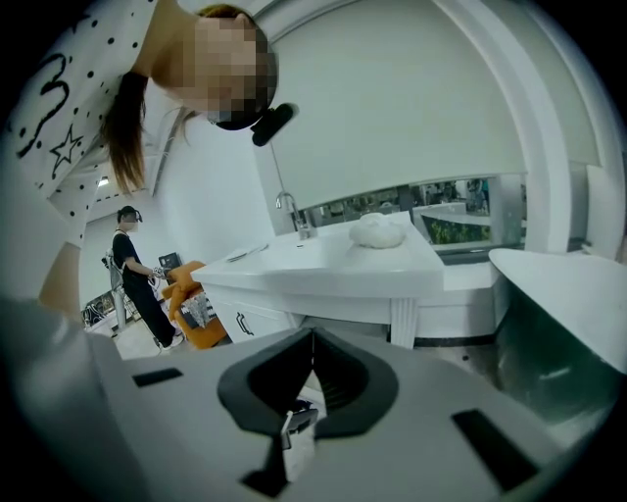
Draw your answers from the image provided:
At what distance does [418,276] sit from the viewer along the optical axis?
178mm

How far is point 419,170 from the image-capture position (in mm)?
601

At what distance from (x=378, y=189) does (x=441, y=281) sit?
2.328 feet

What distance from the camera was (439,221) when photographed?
1.164 m

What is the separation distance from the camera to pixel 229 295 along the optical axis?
0.546 metres

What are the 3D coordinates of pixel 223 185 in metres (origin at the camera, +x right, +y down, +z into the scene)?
(-0.745, -0.529, 1.027)

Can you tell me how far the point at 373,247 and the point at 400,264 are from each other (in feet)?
0.628

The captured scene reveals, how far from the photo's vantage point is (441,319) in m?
0.616

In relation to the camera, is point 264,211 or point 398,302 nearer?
point 398,302

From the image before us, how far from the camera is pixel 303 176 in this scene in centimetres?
90.4

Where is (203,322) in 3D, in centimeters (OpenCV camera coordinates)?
(-81.1, 51.4, 85.2)

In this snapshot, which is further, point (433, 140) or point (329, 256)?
point (433, 140)

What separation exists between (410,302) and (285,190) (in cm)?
100.9

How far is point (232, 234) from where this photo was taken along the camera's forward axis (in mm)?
1163

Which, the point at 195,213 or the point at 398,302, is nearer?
the point at 398,302

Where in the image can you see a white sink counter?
(333, 264)

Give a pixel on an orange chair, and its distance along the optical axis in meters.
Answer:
(191, 293), 0.958 meters

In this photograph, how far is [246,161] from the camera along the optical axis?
848 millimetres

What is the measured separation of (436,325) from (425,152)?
921mm

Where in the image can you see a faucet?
(291, 212)
